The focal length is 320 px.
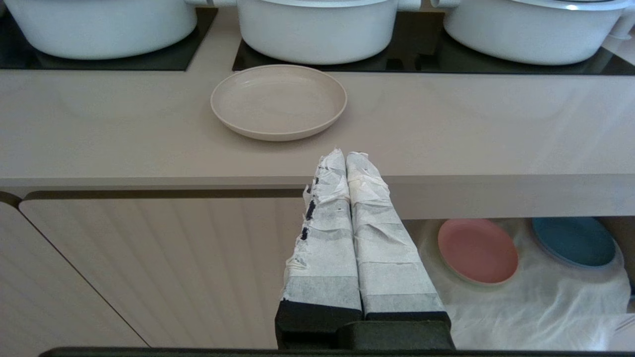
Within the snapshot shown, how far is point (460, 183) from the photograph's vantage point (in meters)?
0.42

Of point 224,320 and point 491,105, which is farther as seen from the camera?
point 224,320

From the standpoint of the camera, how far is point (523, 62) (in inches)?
25.11

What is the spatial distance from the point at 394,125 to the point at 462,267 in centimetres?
48.6

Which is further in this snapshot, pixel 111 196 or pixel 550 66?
pixel 550 66

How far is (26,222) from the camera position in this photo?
1.392ft

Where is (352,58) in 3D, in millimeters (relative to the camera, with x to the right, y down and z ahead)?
(59, -231, 595)

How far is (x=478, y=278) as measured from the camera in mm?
767

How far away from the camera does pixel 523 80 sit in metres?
0.59

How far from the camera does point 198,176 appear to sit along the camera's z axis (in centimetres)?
39.1

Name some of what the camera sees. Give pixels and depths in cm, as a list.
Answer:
- plate [278,101]: 50.8 cm
- counter [124,129]: 45.0 cm

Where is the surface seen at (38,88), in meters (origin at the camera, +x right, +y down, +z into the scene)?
(-0.454, -0.153, 0.513)

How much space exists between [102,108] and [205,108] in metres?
0.15

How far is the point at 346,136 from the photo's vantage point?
45.5 centimetres

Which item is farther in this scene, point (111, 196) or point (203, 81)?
point (203, 81)

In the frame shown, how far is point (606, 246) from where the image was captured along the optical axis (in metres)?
0.82

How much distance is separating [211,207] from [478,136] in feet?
1.26

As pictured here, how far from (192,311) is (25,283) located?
0.28m
